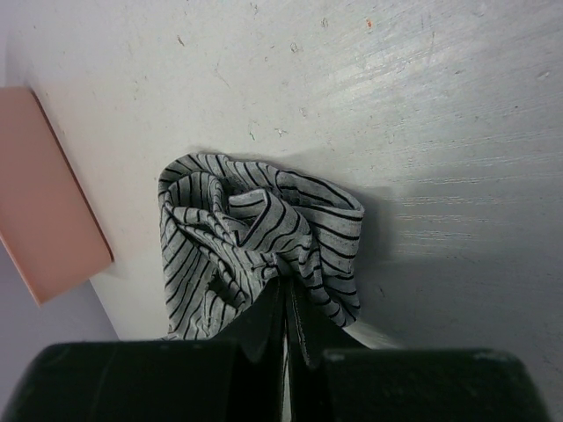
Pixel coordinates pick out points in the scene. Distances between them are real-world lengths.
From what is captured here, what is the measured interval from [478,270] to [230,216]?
8.3 cm

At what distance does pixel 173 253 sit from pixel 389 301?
0.100 metres

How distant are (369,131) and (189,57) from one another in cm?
8.9

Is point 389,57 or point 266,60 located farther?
point 266,60

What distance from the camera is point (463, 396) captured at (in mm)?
29

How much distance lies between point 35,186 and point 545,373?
0.419 m

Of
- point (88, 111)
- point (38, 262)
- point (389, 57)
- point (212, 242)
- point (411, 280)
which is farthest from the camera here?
point (38, 262)

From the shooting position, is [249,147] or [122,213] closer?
[249,147]

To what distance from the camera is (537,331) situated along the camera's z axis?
0.087m

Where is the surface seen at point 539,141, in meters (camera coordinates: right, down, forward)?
(0.052, -0.015, 0.071)

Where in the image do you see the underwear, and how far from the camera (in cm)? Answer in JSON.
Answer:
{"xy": [245, 229], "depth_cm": 12.5}

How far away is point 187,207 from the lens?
15.9cm

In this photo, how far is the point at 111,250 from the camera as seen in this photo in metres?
0.395

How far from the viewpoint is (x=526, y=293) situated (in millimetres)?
85

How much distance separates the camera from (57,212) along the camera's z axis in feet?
1.172

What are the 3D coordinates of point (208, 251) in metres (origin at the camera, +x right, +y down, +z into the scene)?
(-0.039, 0.017, 0.169)

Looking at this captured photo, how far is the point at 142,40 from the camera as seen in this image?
0.164 metres

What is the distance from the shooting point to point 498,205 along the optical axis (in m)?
0.081
